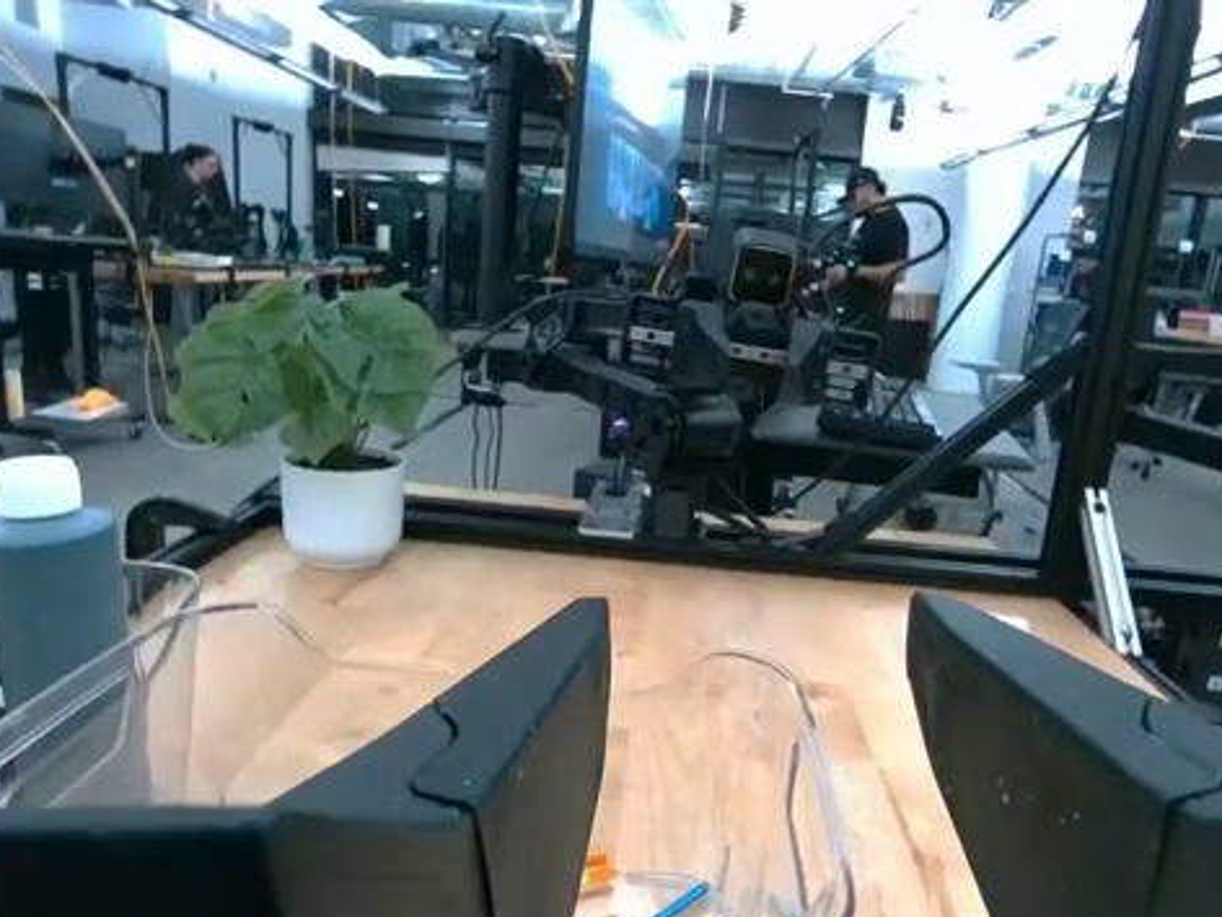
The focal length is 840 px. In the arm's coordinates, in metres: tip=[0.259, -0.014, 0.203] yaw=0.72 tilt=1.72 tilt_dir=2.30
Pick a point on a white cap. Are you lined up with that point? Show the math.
White cap: pixel (32, 483)
Spot straight below the gripper: below the image
Gap right in the image ≈ -0.252 m
Gap up in the image ≈ 0.207 m
Image right, in the arm's axes = (cos(yaw), sin(yaw)) = (cos(0.72), sin(0.72)) = (0.752, 0.659)
Image up, in the arm's axes = (-sin(yaw), cos(yaw)) = (-0.659, 0.752)
Move = gap right × image right + gap up × image up = -0.252 × (0.752, 0.659) + 0.207 × (-0.659, 0.752) = (-0.326, -0.010) m
Target = tip + move = (0.259, -0.014) + (-0.326, -0.010) = (-0.067, -0.024) m
Distance to move = √((-0.326)² + (-0.010)²) = 0.326 m
Lined up (within 0.02 m)? 0.326 ≥ 0.02, so no
